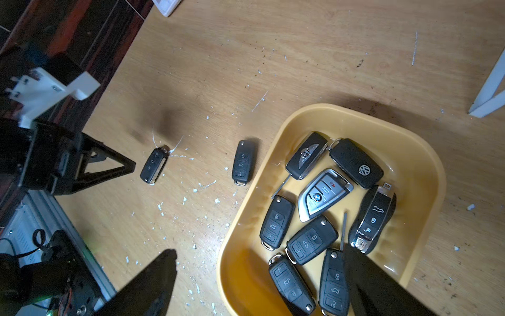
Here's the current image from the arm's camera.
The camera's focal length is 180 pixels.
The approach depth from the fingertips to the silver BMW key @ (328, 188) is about 13 centimeters.
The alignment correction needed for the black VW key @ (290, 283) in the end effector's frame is 4 centimeters right and 14 centimeters down.
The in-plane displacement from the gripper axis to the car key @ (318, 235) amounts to 8 centimeters right and 9 centimeters down.
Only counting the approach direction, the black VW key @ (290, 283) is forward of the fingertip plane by 7 centimeters.
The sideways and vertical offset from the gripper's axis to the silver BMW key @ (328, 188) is 9 centimeters right and 5 centimeters down.
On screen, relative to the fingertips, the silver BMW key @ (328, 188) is higher.
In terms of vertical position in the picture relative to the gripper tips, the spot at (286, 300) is further down.
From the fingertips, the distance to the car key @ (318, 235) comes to 15 centimeters.
